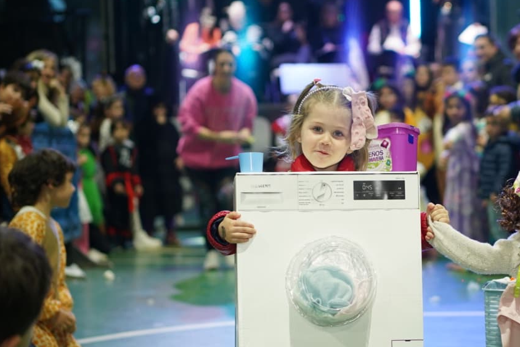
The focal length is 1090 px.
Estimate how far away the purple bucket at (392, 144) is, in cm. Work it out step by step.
Opposite edges: (368, 147), (417, 147)
Physical size: about 17.9 cm
Size in the image = 417 - 368 = 49 px
Depth = focal length * physical size / size in the image = 1090 * 17.9 / 49 = 398.2 cm
